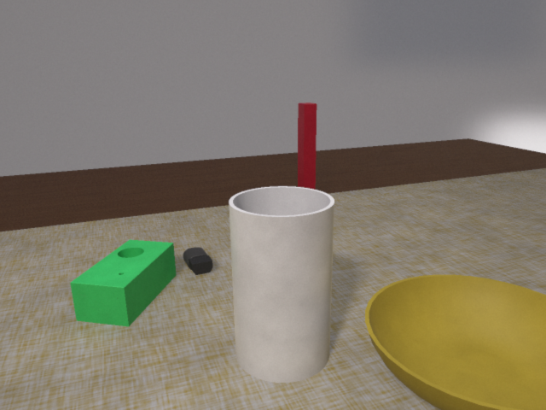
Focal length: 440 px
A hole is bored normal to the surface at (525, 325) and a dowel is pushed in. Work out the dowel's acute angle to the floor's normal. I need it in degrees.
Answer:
47
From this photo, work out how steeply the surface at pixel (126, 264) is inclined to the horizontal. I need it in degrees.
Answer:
0
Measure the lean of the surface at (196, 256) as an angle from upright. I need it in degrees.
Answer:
84
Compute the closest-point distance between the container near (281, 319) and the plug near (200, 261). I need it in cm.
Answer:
12.3
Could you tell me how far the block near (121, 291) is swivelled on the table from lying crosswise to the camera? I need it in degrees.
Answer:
78
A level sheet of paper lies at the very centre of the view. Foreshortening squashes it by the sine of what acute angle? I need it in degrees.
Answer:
17
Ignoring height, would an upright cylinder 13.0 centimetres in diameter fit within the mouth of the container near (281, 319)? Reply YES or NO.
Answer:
NO.
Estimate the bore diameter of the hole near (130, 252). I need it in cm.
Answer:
2.6
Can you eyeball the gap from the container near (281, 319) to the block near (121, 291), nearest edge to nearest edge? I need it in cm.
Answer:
10.4
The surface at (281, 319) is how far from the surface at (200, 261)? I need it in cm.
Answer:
20.0
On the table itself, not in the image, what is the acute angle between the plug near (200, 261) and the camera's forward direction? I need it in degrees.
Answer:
23
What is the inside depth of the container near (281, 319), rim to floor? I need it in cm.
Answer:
12.4
